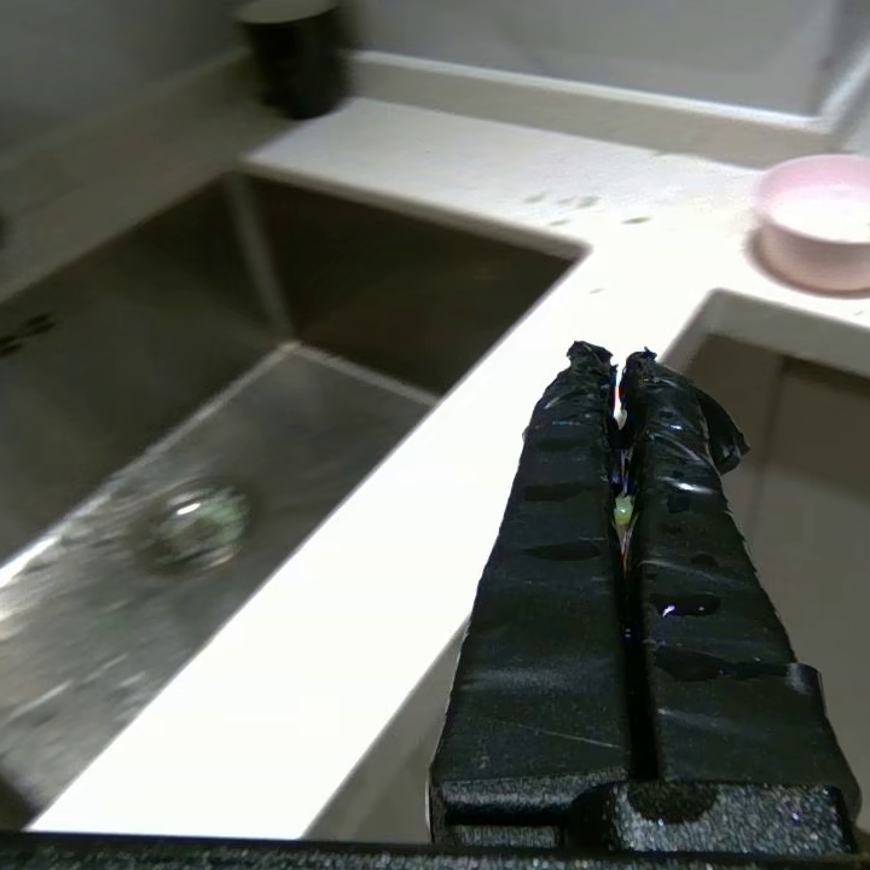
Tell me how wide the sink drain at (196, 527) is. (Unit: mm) 94 millimetres wide.
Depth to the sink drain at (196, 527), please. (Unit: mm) Its depth is about 709 millimetres.
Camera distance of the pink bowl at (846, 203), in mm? That's 581 millimetres.
